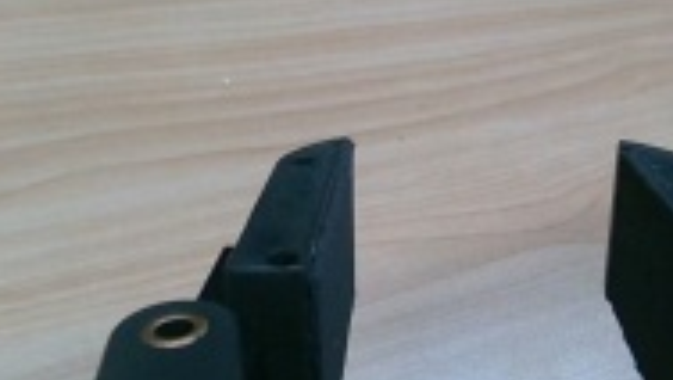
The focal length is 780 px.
[request] How far away from the viewer does the spot at (59, 112) sit, in mm? Tell me briefly.
[reply] Estimated at 253 mm.
[request] Tell me the distance between the spot at (91, 134) and the spot at (370, 37). I need it in mm. Tell me briefly.
[reply] About 108 mm.
[request] Out of the spot at (409, 141) and the spot at (220, 320), which one is the farther away? Tell me briefly.
[reply] the spot at (409, 141)
[request] What's the range from the camera to the spot at (309, 378), in mm? Tell me briefly.
[reply] Maybe 78 mm.
[request] the spot at (91, 134) further from lens than the spot at (370, 37)
[reply] No.
[request] How much distance separates the camera from the spot at (517, 173), in mm? Tell me briefly.
[reply] Roughly 258 mm from the viewpoint.
[request] Straight-line distance, the spot at (59, 112) to the spot at (220, 320), in mm? Tell me briefly.
[reply] ~201 mm
